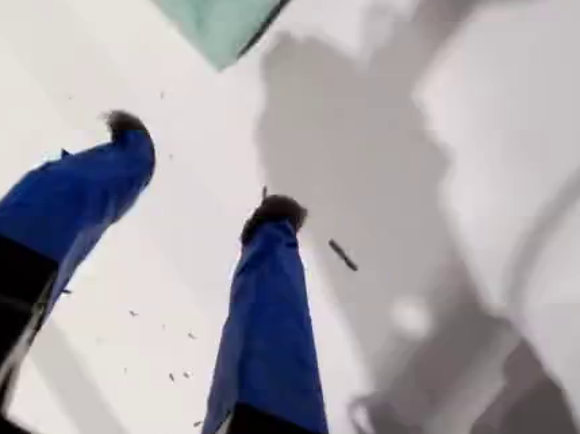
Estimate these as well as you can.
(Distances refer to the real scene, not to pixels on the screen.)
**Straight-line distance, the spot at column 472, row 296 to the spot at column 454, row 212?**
3.0 centimetres

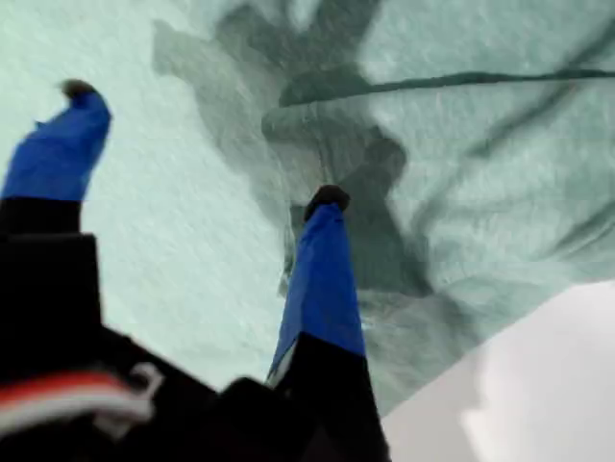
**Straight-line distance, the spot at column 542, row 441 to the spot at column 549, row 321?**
6.6 centimetres

